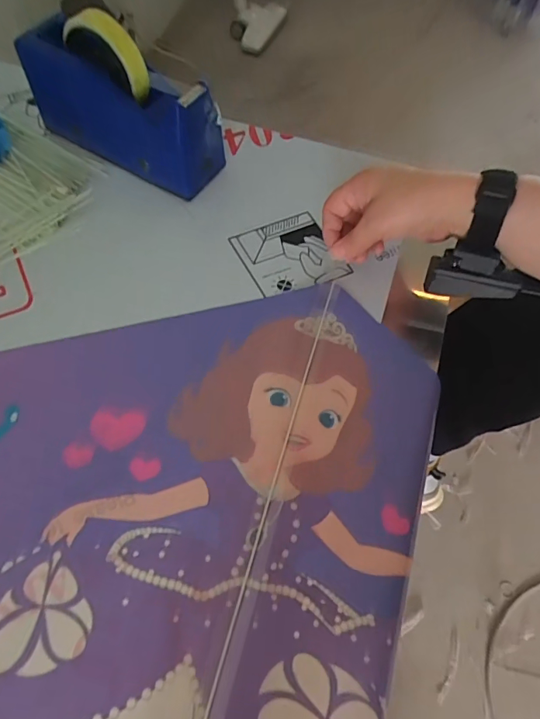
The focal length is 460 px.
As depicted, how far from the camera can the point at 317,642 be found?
301 mm

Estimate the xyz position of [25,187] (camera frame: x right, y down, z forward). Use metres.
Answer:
(-0.249, -0.175, 0.468)

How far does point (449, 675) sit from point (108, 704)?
1.984 feet

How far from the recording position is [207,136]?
446mm

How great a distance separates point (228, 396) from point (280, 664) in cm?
19.2

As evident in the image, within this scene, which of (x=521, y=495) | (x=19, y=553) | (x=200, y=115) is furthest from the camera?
(x=521, y=495)

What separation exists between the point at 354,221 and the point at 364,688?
0.362 meters

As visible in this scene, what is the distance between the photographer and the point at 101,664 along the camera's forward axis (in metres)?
0.293

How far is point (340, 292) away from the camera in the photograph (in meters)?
0.420

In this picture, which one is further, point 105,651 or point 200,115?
point 200,115

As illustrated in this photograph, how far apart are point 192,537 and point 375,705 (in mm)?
156

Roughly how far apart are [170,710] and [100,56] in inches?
20.83

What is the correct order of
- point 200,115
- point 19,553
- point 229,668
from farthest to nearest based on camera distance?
1. point 200,115
2. point 19,553
3. point 229,668

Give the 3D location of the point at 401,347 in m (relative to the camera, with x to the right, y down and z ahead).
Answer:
(0.117, -0.011, 0.409)

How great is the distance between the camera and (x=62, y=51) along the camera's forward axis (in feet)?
1.424

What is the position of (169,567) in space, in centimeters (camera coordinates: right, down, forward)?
(-7.0, 14.6, 32.1)

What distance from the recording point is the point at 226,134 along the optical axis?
1.756 ft

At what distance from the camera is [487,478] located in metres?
0.803

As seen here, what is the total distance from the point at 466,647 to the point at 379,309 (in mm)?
576

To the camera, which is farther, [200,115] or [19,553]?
[200,115]

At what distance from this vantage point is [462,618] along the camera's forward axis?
2.337ft

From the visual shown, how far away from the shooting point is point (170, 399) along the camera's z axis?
0.378m

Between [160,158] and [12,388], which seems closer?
[12,388]
